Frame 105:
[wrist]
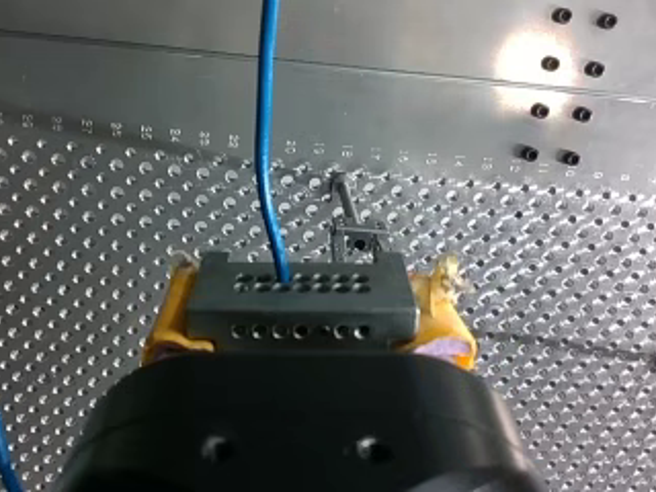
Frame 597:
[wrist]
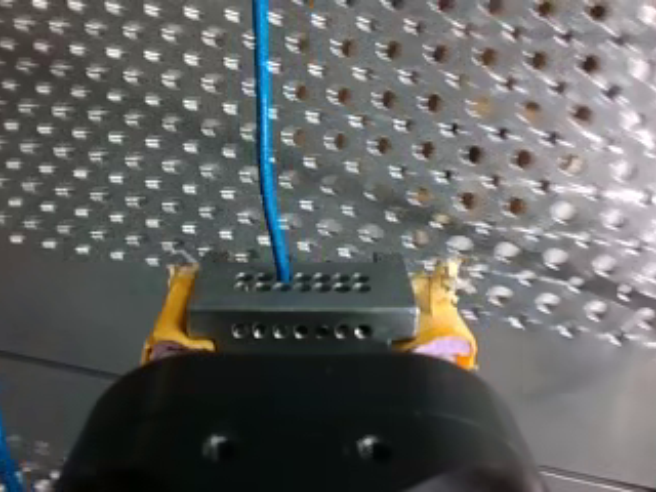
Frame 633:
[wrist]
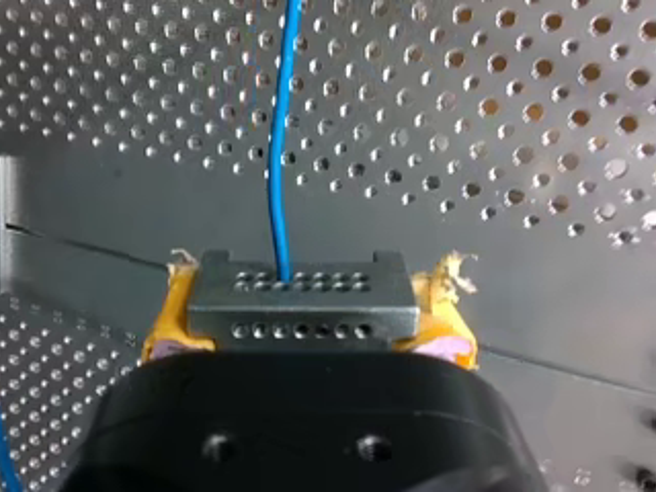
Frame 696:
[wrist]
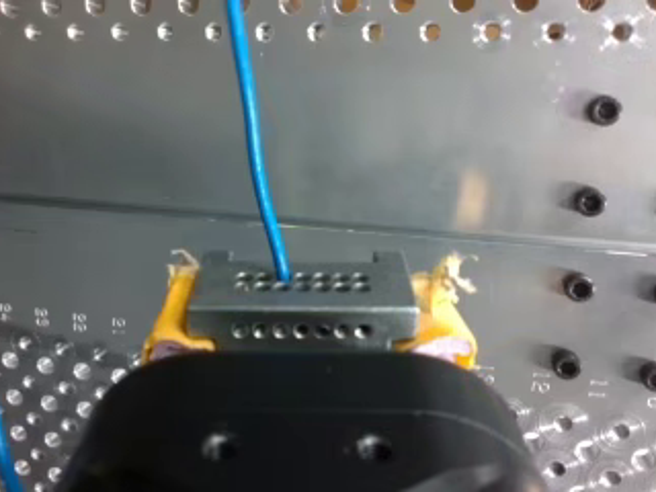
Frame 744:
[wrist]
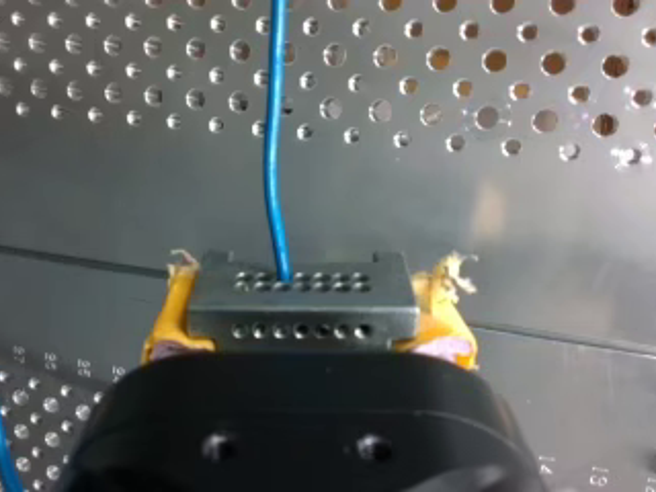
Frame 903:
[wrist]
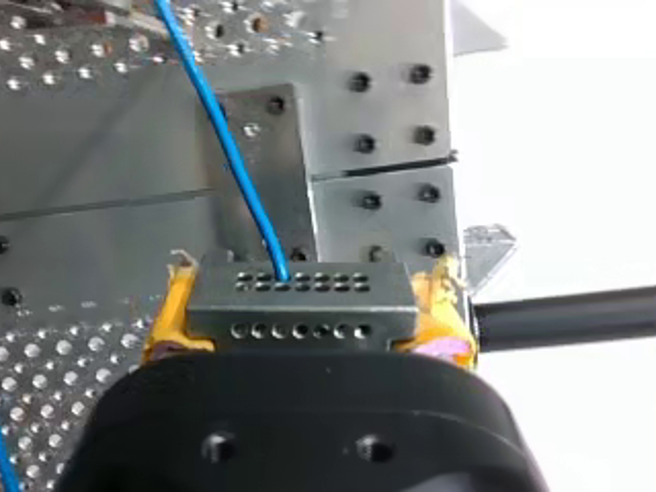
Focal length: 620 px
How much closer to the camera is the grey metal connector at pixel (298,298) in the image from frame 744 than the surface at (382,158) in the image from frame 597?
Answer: 168 mm
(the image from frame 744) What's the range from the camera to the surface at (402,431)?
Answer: 76 mm
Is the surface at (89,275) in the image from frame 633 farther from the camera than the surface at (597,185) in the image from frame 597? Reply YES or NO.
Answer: YES
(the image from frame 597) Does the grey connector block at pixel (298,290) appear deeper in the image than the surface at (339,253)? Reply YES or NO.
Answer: NO
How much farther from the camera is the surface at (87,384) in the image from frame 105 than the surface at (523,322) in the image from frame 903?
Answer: 148 mm
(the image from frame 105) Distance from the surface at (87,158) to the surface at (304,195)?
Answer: 164 mm
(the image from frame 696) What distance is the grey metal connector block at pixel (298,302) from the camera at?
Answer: 112 mm
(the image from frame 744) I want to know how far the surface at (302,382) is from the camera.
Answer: 84 mm
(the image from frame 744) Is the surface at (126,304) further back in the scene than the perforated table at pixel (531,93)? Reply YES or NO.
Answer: YES
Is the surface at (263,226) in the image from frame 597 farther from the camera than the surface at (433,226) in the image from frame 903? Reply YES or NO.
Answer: NO
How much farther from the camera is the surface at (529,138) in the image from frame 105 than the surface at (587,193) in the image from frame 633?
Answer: 172 mm
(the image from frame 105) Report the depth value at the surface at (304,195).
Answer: 473 mm
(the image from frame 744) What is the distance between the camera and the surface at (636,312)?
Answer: 231 mm
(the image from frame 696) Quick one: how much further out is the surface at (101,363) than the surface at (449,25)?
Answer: 67 mm
